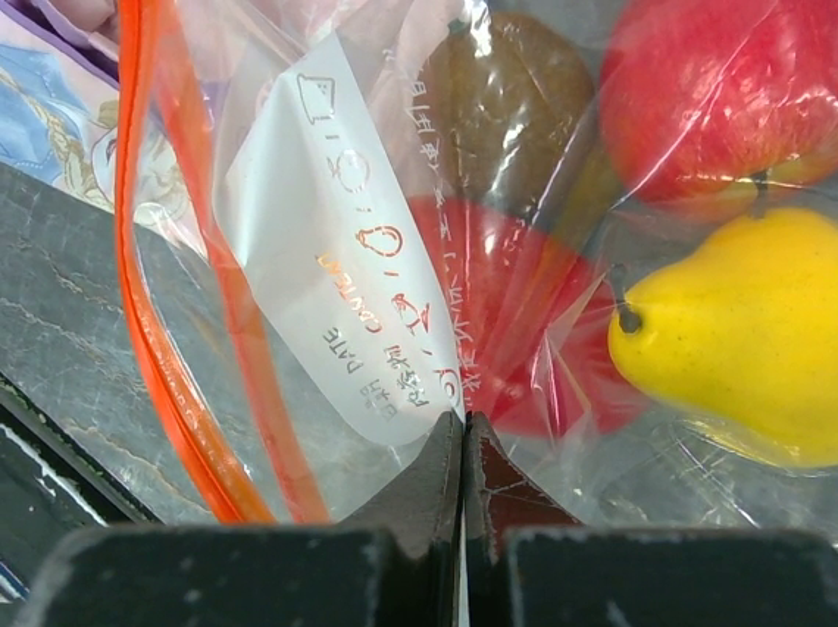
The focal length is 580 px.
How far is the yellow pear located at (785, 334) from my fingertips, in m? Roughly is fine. 0.09
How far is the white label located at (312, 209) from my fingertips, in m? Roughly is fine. 0.06
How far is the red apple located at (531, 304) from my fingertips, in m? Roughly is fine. 0.07
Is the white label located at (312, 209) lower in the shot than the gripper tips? no
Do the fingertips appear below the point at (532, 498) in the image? no
